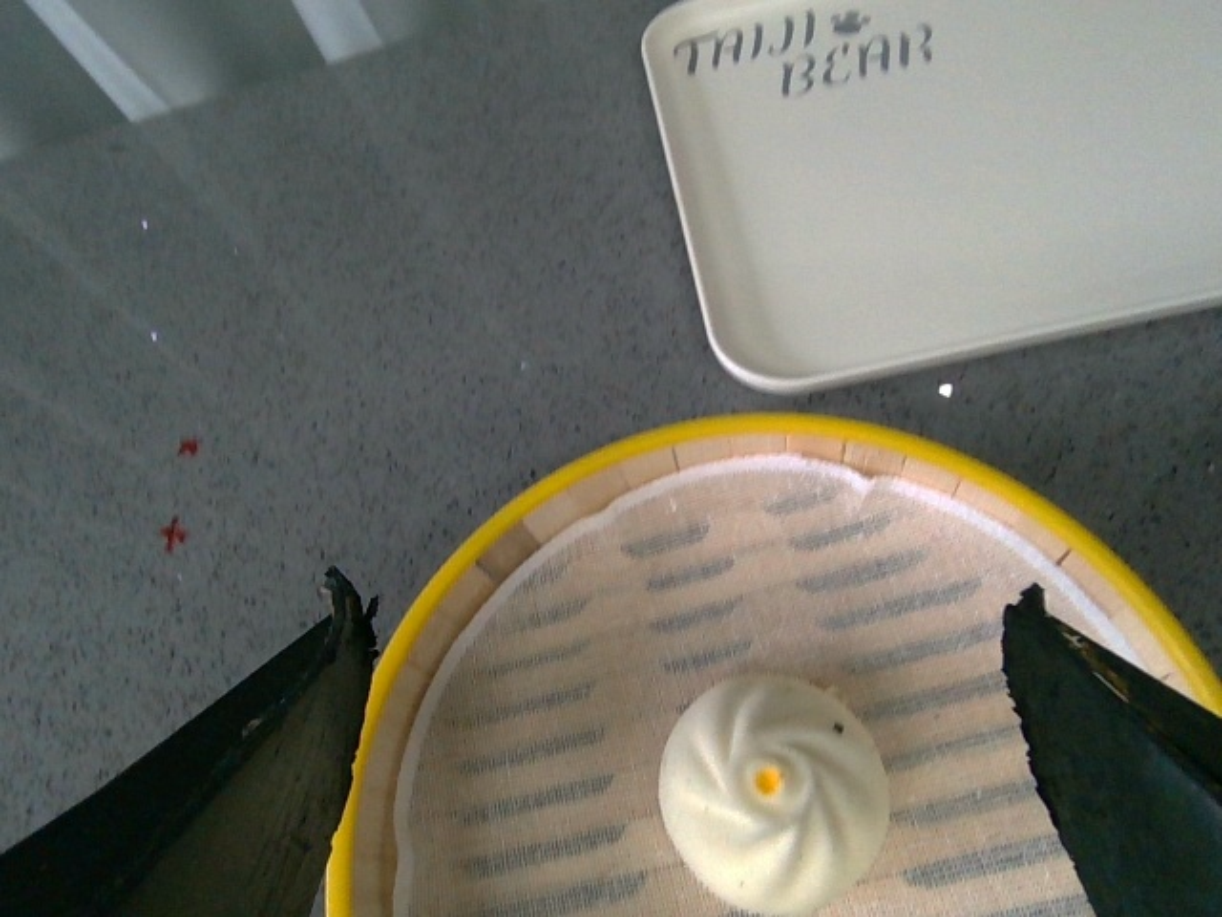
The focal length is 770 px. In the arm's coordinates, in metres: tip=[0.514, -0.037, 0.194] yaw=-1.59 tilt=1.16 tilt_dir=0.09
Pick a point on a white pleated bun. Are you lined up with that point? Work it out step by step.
White pleated bun: at (776, 791)
Going straight down, the gripper lands at: (737, 800)
Error right in the picture ≈ 0.010 m
Error up in the picture ≈ 0.001 m
Picture right, in the arm's axes = (cos(yaw), sin(yaw)) = (cos(-1.59), sin(-1.59)) = (-0.019, -1.000)
Picture up, in the arm's axes = (-sin(yaw), cos(yaw)) = (1.000, -0.019)
Move = error right × picture right + error up × picture up = 0.010 × (-0.019, -1.000) + 0.001 × (1.000, -0.019) = (0.001, -0.010) m
New position = tip + move = (0.514, -0.037) + (0.001, -0.010) = (0.515, -0.047) m
Length of the move = √(0.001² + (-0.010)²) = 0.010 m
Lined up (within 0.02 m)? 0.010 < 0.02, so yes
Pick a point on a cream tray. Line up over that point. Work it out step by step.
Cream tray: at (955, 193)
Going straight down, the gripper lands at: (737, 800)
Error right in the picture ≈ 0.117 m
Error up in the picture ≈ 0.259 m
Picture right, in the arm's axes = (cos(yaw), sin(yaw)) = (cos(-1.59), sin(-1.59)) = (-0.019, -1.000)
Picture up, in the arm's axes = (-sin(yaw), cos(yaw)) = (1.000, -0.019)
Move = error right × picture right + error up × picture up = 0.117 × (-0.019, -1.000) + 0.259 × (1.000, -0.019) = (0.257, -0.122) m
New position = tip + move = (0.514, -0.037) + (0.257, -0.122) = (0.771, -0.159) m
Length of the move = √(0.257² + (-0.122)²) = 0.284 m
Lined up to begin with (within 0.02 m)? 0.284 ≥ 0.02, so no
